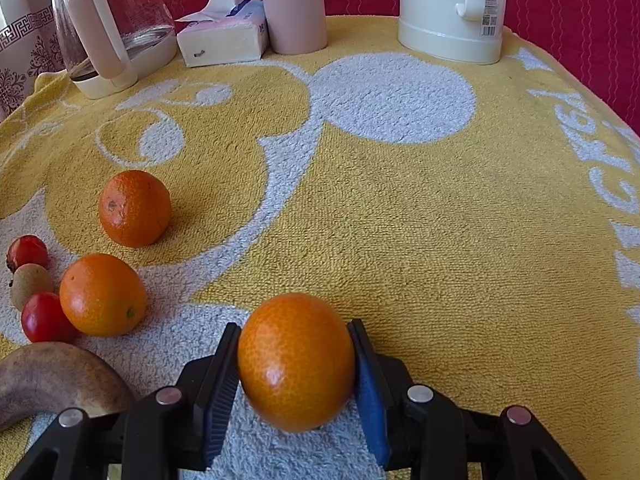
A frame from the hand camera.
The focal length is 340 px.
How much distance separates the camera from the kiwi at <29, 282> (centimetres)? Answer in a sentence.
Seen from the camera, the kiwi at <29, 282> lies at a depth of 13.5 cm.
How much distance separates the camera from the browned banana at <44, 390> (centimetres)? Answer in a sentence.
Seen from the camera, the browned banana at <44, 390> lies at a depth of 9.5 cm.
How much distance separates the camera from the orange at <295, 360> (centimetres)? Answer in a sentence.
Seen from the camera, the orange at <295, 360> lies at a depth of 8.8 cm.
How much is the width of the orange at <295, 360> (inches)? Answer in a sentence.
A grasp on the orange at <295, 360> requires a jaw opening of about 1.4 in.
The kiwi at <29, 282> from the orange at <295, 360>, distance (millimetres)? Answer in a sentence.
Taking depth into account, the kiwi at <29, 282> and the orange at <295, 360> are 146 mm apart.
